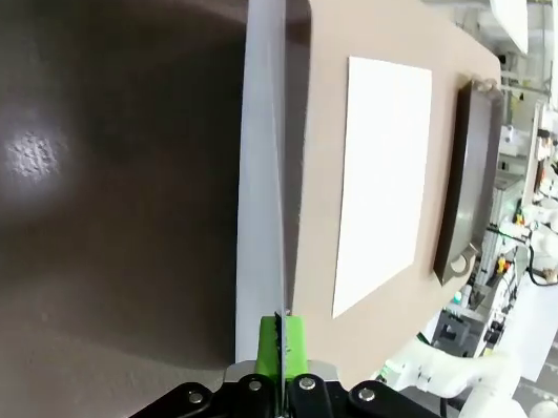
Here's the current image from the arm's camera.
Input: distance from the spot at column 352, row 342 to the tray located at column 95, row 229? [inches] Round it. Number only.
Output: 16
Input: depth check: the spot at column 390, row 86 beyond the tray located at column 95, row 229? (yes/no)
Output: Yes
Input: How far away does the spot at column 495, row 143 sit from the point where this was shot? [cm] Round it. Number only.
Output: 78
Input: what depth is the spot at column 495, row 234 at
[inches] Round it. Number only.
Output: 81
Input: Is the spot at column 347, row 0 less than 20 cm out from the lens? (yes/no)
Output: No
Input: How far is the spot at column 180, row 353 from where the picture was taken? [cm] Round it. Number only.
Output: 28
